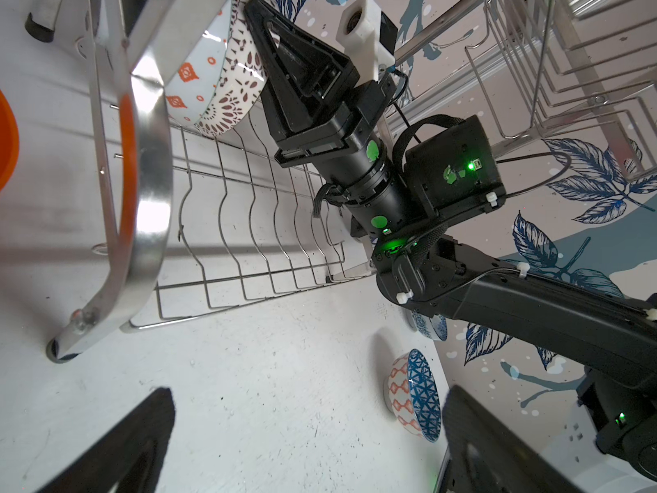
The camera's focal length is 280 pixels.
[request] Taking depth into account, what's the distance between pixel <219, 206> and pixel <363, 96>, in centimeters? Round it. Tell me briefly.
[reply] Pixel <219, 206> and pixel <363, 96> are 18cm apart.
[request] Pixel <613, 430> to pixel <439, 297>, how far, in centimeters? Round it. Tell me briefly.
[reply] The 3D distance between pixel <613, 430> and pixel <439, 297> comes to 20cm.
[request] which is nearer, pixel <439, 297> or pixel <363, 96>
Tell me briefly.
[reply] Of pixel <439, 297> and pixel <363, 96>, the camera is closer to pixel <363, 96>.
